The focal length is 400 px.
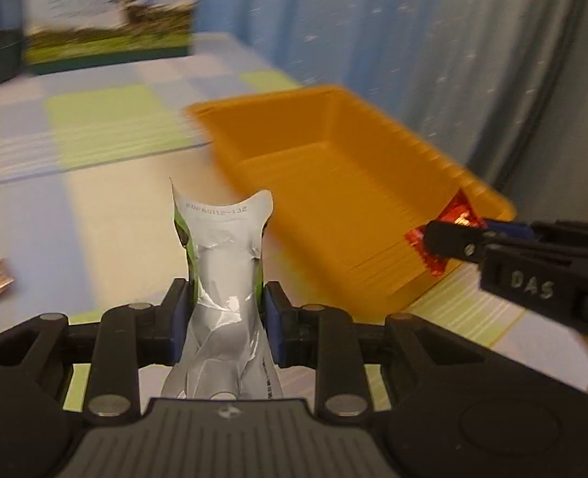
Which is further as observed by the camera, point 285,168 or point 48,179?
point 285,168

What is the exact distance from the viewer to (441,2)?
0.906 meters

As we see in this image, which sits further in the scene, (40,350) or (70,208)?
(70,208)

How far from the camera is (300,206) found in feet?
1.301

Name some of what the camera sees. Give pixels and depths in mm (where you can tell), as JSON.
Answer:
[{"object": "red candy wrapper", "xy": [459, 214]}, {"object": "picture carton", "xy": [112, 5], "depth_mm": 485}, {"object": "orange tray", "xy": [347, 130], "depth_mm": 471}]

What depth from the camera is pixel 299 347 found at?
0.336 feet

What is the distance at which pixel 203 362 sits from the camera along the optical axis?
5.29 inches

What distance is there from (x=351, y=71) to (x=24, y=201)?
855mm

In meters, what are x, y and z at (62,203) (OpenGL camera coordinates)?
(-0.209, 0.028, -0.325)

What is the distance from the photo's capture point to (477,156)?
127.0 cm

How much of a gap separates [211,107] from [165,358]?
0.324 m

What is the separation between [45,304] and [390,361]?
257mm

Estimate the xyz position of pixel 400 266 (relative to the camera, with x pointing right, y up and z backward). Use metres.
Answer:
(0.098, -0.027, -0.368)

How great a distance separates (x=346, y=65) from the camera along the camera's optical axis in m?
0.931

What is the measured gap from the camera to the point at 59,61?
0.490 meters

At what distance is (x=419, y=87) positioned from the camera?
42.71 inches

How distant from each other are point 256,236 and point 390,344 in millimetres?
82

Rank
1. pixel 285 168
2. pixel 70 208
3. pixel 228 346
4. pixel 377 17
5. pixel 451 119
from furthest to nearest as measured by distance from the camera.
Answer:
pixel 451 119
pixel 377 17
pixel 285 168
pixel 70 208
pixel 228 346
